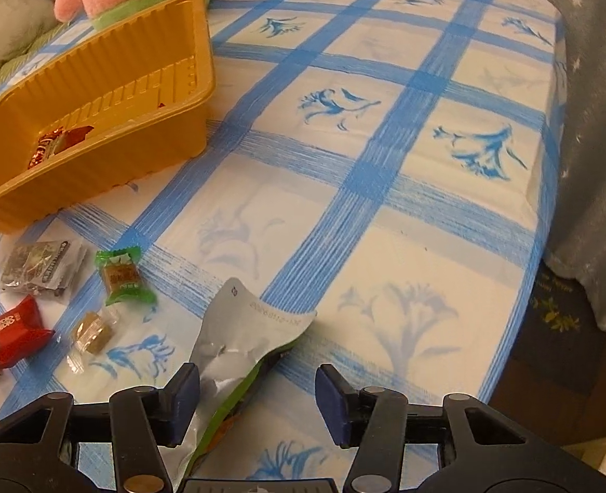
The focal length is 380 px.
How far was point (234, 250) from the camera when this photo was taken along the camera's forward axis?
22.7 cm

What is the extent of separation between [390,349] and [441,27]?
321mm

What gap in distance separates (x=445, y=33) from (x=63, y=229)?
0.388 metres

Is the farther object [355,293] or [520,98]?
[520,98]

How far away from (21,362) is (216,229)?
0.561 ft

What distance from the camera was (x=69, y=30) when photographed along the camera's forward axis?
576mm

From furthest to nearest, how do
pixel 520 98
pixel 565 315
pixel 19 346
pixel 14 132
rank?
pixel 565 315
pixel 14 132
pixel 520 98
pixel 19 346

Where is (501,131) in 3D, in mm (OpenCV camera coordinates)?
(139, -81, 238)

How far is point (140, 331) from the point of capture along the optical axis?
209 mm

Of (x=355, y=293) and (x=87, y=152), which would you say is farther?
(x=87, y=152)

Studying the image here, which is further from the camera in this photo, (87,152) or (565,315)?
(565,315)

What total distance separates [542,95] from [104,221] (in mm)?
359

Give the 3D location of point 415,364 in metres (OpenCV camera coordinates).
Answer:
(0.054, 0.055, 0.173)

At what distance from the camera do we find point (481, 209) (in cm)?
21.0

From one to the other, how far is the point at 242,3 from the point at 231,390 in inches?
18.87

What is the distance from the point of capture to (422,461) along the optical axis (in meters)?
0.144

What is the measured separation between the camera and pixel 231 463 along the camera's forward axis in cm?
16.1

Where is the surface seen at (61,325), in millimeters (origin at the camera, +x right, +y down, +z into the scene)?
(-162, 51, 221)

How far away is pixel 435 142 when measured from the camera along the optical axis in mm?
242

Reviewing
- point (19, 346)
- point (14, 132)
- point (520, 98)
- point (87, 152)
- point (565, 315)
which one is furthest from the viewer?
point (565, 315)

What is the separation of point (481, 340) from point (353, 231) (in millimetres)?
92

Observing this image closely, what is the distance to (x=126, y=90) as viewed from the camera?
361 millimetres

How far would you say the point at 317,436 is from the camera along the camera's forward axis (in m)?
0.163
